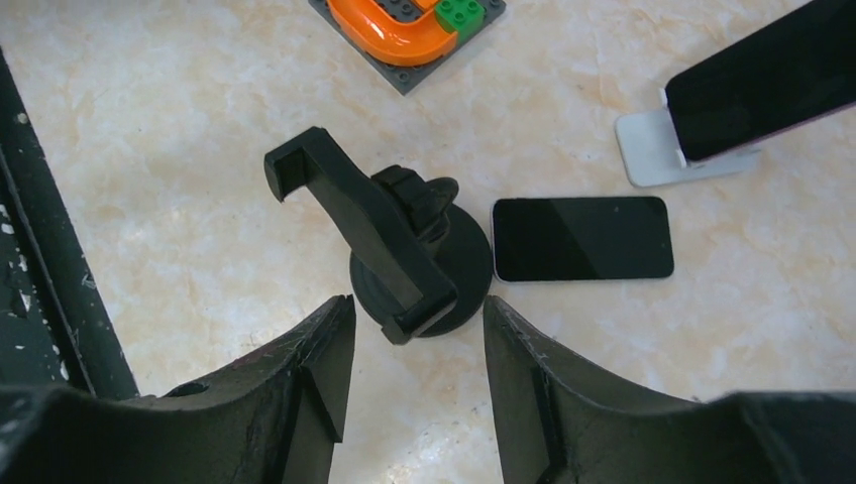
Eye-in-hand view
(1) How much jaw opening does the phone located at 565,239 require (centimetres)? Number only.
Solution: 6.8
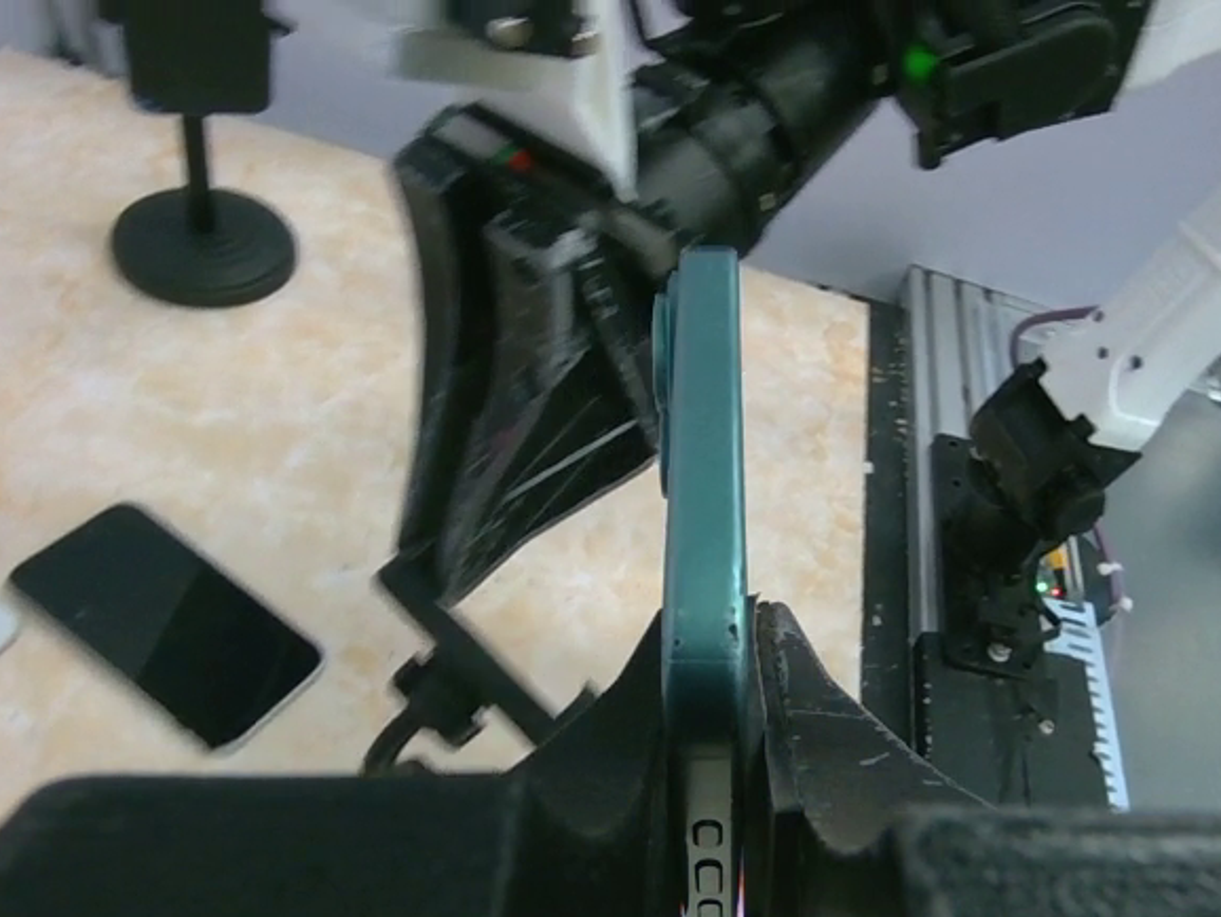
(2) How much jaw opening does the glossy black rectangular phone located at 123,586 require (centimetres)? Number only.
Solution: 6.7
